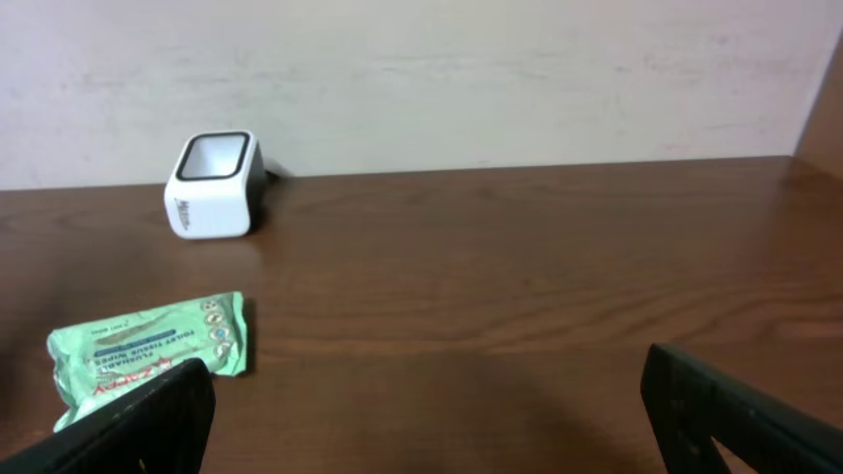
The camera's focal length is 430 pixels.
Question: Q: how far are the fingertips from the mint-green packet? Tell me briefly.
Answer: 28.3 cm from the fingertips.

